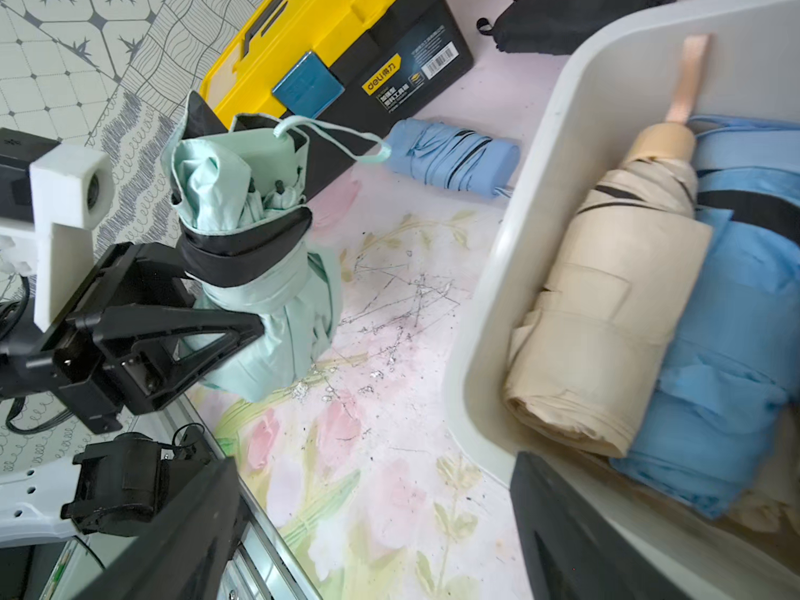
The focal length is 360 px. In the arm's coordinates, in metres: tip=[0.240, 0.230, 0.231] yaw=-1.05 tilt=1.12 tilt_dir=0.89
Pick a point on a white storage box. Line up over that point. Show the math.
White storage box: pixel (787, 52)
Where the gripper would land: (565, 492)
Gap right in the picture ≈ 0.154 m
Gap up in the picture ≈ 0.149 m
Picture right, in the arm's axes = (cos(yaw), sin(yaw)) = (cos(-1.05), sin(-1.05)) = (0.498, -0.867)
Picture up, in the arm's axes = (-sin(yaw), cos(yaw)) = (0.867, 0.498)
Move = gap right × picture right + gap up × picture up = 0.154 × (0.498, -0.867) + 0.149 × (0.867, 0.498) = (0.206, -0.059) m
Goal = tip + move = (0.240, 0.230) + (0.206, -0.059) = (0.446, 0.171) m
Length of the move = √(0.206² + (-0.059)²) = 0.214 m
Lined up before moving (within 0.02 m)? 0.214 ≥ 0.02, so no
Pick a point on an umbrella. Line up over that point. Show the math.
Umbrella: pixel (263, 272)
Where the gripper would land: (565, 492)
Gap right in the picture ≈ -0.084 m
Gap up in the picture ≈ 0.094 m
Picture right, in the arm's axes = (cos(yaw), sin(yaw)) = (cos(-1.05), sin(-1.05)) = (0.498, -0.867)
Picture up, in the arm's axes = (-sin(yaw), cos(yaw)) = (0.867, 0.498)
Move = gap right × picture right + gap up × picture up = -0.084 × (0.498, -0.867) + 0.094 × (0.867, 0.498) = (0.040, 0.120) m
Goal = tip + move = (0.240, 0.230) + (0.040, 0.120) = (0.280, 0.350) m
Length of the move = √(0.040² + 0.120²) = 0.126 m
Lined up before moving (within 0.02 m)? 0.126 ≥ 0.02, so no
